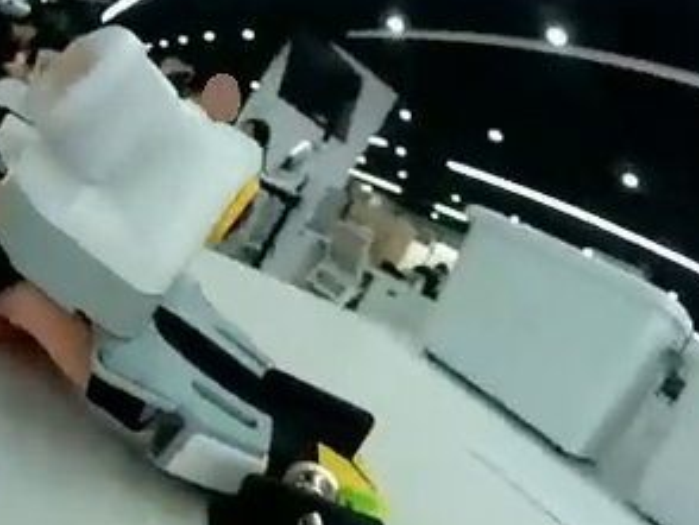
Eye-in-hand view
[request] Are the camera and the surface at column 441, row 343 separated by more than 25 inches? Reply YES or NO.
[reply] YES.
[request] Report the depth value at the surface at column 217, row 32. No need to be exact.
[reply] 491 centimeters.
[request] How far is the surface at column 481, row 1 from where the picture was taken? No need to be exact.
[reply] 327 centimeters.
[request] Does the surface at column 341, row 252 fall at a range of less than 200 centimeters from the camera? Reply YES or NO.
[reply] NO.
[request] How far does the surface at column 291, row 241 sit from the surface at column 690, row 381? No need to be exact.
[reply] 322 centimeters.
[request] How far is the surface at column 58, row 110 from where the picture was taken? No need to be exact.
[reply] 11 centimeters.
